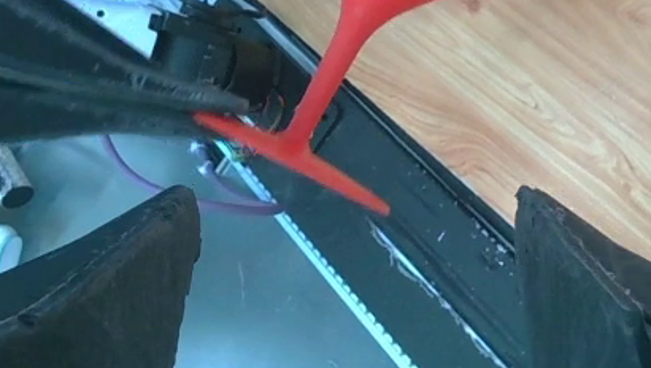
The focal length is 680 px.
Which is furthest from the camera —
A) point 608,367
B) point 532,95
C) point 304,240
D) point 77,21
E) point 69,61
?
point 304,240

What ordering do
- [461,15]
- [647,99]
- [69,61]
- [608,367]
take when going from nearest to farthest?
[608,367]
[69,61]
[647,99]
[461,15]

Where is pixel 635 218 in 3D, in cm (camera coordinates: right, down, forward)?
(20.9, 2.3, 44.7)

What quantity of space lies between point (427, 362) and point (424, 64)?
9.24 inches

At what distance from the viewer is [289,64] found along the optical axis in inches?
24.58

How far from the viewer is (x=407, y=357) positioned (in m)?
0.54

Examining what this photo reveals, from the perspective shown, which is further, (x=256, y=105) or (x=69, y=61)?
(x=256, y=105)

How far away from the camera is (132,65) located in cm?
18.5

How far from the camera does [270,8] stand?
2.133 ft

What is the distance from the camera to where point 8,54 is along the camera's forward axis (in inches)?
6.50

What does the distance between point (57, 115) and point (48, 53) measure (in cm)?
1.6

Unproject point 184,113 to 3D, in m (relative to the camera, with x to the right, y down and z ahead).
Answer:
(-0.040, -0.021, 0.196)

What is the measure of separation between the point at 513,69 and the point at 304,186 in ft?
0.70

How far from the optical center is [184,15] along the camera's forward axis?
0.54 meters

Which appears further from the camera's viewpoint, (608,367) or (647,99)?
(647,99)

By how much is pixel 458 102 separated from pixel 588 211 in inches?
5.16

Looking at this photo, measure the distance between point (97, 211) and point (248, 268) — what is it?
0.23 meters

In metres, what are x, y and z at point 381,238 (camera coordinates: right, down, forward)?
(0.047, 0.043, 0.561)

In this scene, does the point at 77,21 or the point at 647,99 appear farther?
the point at 647,99

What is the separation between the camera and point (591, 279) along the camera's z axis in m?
0.09

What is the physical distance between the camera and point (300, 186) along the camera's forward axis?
61.4 centimetres

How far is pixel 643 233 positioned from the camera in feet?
1.46
